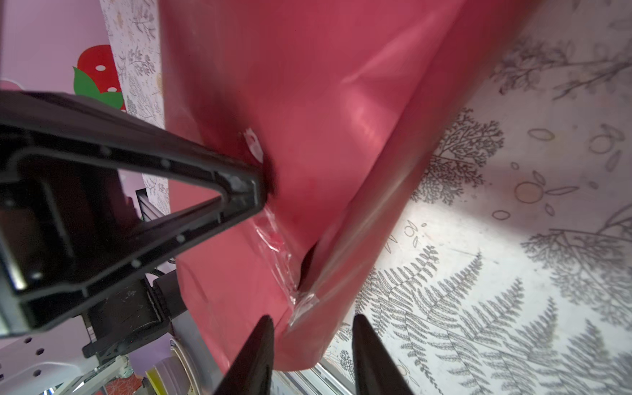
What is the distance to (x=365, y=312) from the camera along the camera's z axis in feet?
0.613

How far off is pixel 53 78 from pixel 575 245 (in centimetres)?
70.0

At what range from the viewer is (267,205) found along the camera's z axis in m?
0.105

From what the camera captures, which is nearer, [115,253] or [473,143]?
[115,253]

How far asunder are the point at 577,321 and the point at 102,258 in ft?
0.622

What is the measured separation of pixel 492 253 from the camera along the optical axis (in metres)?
0.119

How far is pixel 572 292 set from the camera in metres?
0.104

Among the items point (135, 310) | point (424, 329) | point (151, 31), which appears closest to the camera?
point (424, 329)

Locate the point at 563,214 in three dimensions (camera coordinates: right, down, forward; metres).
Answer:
(0.099, 0.006, 0.098)

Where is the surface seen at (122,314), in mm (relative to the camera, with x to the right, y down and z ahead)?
(-246, 139, 310)

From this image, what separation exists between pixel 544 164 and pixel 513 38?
4.8 centimetres

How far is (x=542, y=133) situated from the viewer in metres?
0.095

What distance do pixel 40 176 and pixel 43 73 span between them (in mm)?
566

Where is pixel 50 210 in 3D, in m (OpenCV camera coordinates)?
(-0.080, 0.004, 0.072)

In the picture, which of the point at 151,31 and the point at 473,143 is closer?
the point at 473,143

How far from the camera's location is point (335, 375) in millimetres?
237

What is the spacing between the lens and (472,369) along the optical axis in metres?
0.142

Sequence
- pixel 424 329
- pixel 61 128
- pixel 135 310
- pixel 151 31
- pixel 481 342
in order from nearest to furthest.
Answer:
pixel 61 128
pixel 481 342
pixel 424 329
pixel 151 31
pixel 135 310

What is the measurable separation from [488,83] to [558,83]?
0.071ft

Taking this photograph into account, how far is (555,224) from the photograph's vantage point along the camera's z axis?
0.101 meters

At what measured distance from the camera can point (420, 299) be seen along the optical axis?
0.152m

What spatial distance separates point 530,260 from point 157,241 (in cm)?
15.3

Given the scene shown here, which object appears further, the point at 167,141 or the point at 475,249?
the point at 475,249
